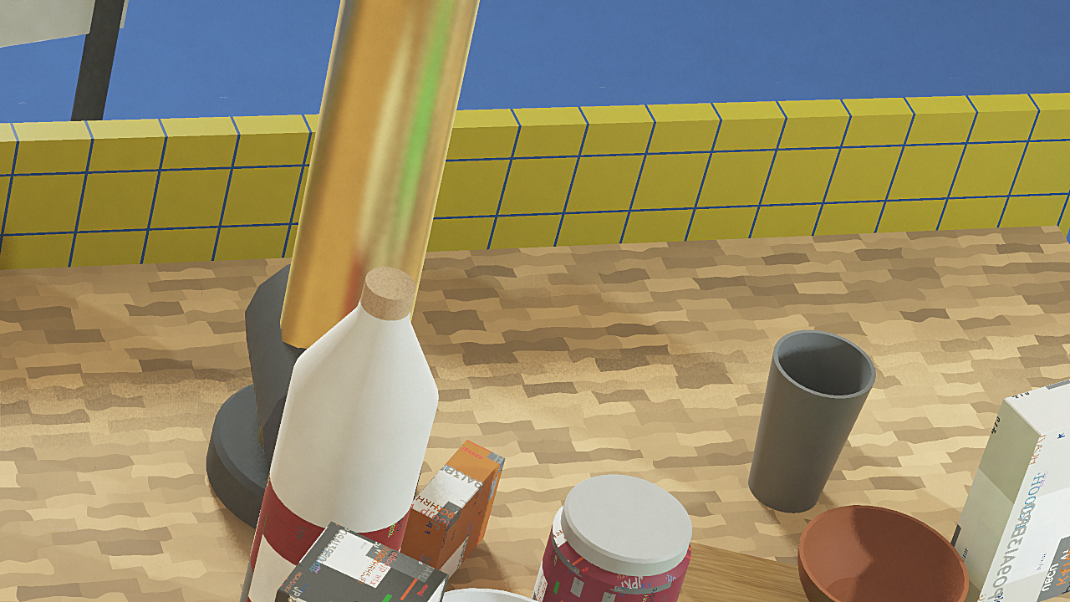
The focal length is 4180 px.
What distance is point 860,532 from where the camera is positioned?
2788mm

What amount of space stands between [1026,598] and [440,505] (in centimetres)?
42.3

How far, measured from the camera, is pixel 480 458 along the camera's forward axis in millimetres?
2697

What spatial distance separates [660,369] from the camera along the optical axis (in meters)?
2.928

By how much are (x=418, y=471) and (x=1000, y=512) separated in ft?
1.454

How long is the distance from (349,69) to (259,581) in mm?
315

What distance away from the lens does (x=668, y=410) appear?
2.894m

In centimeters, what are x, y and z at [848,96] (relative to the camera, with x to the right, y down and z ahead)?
(37.2, -24.2, 495.5)

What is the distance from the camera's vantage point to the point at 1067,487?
274.2 cm

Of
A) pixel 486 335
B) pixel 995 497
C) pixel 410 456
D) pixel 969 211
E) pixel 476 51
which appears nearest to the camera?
pixel 410 456

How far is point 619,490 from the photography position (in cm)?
264.4

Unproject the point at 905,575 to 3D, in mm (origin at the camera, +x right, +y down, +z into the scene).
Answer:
(247, 183, 2786)

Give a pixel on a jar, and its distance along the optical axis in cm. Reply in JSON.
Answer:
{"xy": [616, 544], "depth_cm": 260.2}

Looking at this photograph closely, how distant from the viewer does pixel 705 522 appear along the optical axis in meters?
2.808

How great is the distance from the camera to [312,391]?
244.6 centimetres

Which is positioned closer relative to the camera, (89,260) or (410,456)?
(410,456)

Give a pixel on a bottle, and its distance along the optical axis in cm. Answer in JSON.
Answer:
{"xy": [348, 436], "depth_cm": 244.0}

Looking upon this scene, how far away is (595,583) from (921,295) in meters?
0.549

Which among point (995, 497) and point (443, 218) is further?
point (443, 218)
